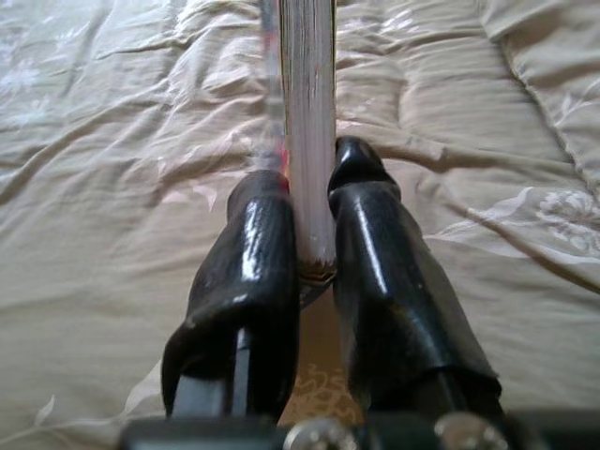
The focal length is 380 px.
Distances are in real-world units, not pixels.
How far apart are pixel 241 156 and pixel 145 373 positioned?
215 mm

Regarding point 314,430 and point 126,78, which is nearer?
point 314,430

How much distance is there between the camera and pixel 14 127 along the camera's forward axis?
0.473 meters

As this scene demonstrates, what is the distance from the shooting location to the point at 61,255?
13.61 inches

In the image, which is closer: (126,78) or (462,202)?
(462,202)

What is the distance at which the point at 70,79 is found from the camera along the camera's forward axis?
0.518 meters

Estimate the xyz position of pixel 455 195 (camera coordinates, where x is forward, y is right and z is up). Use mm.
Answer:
(311, 133, 22)

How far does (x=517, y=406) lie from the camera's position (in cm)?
22.9

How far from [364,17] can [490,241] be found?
366mm

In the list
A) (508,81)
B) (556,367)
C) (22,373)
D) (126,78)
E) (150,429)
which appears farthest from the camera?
(126,78)

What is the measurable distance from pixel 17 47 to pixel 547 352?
2.590ft

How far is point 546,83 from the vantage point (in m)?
0.315

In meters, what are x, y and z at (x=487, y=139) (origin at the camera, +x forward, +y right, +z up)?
(0.339, 0.174, 0.076)

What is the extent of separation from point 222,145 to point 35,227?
0.663 ft

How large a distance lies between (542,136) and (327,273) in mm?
332

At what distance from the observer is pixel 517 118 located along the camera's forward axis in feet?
1.133

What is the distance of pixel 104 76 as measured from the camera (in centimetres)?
50.8

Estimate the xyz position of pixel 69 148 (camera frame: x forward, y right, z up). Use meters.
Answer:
(0.431, -0.263, 0.085)

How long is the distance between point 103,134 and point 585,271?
48.2 cm

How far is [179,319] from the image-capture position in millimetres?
291

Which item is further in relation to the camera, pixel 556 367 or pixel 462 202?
pixel 462 202

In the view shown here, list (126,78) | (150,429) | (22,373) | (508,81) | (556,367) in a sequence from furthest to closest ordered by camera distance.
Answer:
(126,78)
(508,81)
(22,373)
(556,367)
(150,429)

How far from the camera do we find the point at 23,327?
309mm
